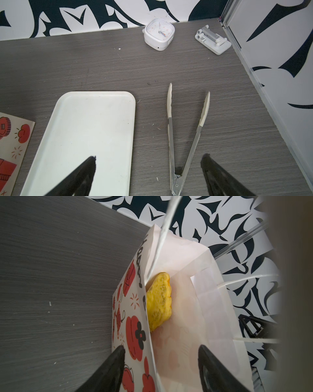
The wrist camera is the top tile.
tell me up or down in the wrist image to point at the white clock at pixel (x=159, y=34) -> up
What's the approach-axis offset to the white clock at pixel (x=159, y=34) from the fingertips (centimetres)? -> 34.7
Along the approach axis only, how far from the fingertips to the white tray at pixel (x=88, y=127) (centimetres)? -> 16.1
Does the end effector need a leftward or rightward shift to align with the white tray at pixel (x=88, y=127)? -> left
left or right for the white clock at pixel (x=159, y=34) -> right
